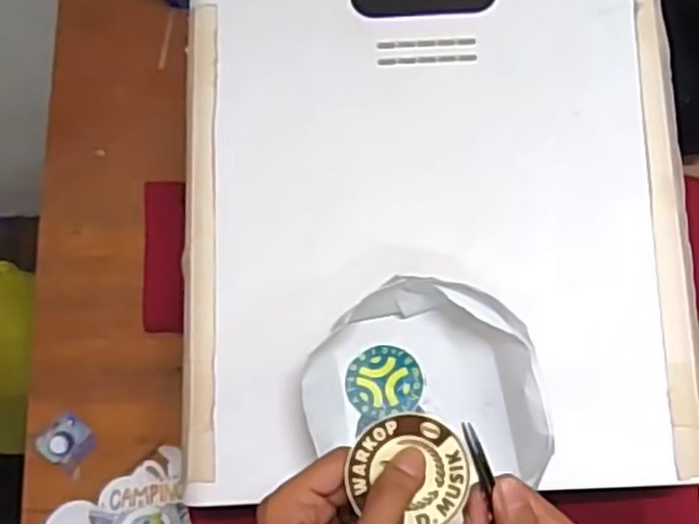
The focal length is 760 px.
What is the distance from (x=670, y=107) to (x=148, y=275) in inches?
20.56

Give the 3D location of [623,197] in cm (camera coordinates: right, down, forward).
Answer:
(21.6, -4.9, 59.2)

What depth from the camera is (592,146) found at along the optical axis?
0.610 metres

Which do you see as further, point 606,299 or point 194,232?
point 194,232

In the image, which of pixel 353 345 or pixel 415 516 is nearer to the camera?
pixel 415 516

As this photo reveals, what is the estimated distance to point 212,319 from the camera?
0.606m

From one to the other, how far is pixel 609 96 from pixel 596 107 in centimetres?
1.6

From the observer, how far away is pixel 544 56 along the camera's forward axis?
2.113ft

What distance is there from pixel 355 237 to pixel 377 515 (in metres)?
0.286

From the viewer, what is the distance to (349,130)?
2.121 feet

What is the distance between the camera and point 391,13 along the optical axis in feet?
2.248

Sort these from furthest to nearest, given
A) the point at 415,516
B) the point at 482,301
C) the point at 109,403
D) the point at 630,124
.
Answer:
the point at 109,403 > the point at 630,124 > the point at 482,301 > the point at 415,516

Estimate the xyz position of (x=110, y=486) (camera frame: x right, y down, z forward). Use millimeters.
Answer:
(-225, 215, 723)

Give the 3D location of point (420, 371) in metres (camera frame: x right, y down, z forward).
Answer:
(0.055, 0.084, 0.571)

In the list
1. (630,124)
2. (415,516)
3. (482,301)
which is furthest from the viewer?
(630,124)

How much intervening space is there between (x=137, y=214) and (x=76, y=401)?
212 millimetres

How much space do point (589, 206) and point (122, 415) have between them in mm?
474

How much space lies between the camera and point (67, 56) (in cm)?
89.7

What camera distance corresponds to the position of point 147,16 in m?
0.914

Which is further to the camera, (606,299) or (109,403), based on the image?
(109,403)

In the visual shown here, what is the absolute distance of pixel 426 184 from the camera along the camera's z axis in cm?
61.8

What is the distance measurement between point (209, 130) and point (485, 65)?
0.764 feet

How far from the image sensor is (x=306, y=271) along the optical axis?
60.5 centimetres
